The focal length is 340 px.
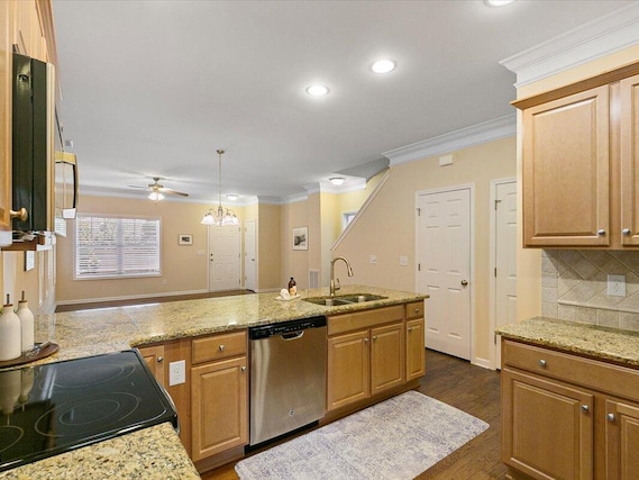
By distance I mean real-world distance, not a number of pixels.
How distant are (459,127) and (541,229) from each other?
1975 millimetres

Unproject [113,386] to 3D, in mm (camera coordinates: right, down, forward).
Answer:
(-698, 496, 1146)

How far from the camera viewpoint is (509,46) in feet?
7.22

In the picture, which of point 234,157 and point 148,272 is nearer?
point 234,157

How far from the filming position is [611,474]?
5.06ft

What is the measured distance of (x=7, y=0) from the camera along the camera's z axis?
73 centimetres

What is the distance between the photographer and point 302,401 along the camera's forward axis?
2412mm

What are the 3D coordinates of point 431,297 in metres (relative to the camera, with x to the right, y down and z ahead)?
(1.42, 0.73, 4.25)

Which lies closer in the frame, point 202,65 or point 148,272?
point 202,65

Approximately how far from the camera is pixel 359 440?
7.86 feet

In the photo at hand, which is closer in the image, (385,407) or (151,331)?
(151,331)

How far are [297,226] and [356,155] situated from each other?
397 cm

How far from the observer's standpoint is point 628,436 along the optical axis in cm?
149

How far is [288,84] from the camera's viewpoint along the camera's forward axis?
9.03 feet

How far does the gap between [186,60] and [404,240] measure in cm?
332

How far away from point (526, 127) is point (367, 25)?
47.6 inches

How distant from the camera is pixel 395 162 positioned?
4.72m

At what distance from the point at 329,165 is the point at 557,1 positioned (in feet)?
12.6

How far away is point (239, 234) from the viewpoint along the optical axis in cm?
970

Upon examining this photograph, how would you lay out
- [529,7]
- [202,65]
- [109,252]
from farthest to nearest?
[109,252] > [202,65] > [529,7]

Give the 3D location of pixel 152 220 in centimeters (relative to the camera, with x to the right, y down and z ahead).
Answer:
(-411, -47, 829)

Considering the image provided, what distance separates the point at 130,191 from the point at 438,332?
23.7ft

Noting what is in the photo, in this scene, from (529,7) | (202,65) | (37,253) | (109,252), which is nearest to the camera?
(529,7)
